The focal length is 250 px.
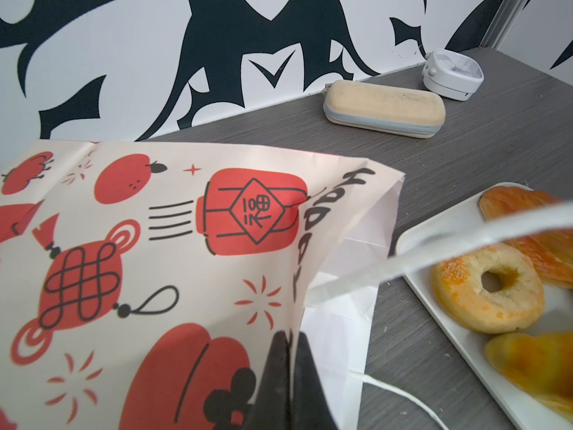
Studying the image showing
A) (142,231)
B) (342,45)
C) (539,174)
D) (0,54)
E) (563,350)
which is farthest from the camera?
(342,45)

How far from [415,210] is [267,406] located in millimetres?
296

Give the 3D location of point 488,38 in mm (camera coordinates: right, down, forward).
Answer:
(506, -413, 604)

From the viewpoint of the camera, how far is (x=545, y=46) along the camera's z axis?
0.539 metres

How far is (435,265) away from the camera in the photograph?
0.241 meters

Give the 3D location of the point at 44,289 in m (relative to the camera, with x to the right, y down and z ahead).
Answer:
(-0.149, 0.043, 0.154)

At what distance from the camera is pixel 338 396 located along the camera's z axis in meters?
0.195

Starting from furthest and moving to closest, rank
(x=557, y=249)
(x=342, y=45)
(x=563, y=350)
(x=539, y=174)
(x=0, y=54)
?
(x=342, y=45) → (x=539, y=174) → (x=0, y=54) → (x=557, y=249) → (x=563, y=350)

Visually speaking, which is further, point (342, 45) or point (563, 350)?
point (342, 45)

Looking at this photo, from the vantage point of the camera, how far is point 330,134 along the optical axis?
0.387 meters

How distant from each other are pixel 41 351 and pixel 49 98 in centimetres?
32.1

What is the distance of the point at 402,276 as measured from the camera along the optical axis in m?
0.258

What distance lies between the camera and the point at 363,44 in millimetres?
469

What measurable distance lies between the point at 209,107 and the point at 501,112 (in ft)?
1.670

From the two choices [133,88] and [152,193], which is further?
[133,88]

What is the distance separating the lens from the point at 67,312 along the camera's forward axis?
0.492 feet

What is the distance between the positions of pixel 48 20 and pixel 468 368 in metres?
0.537

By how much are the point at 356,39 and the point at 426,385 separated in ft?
1.660

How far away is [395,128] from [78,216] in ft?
1.264

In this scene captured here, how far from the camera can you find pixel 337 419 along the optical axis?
0.618 ft

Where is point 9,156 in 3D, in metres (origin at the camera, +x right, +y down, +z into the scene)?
(-0.382, -0.075, 0.340)

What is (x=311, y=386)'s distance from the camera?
70 mm

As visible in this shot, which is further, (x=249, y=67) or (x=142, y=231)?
(x=249, y=67)
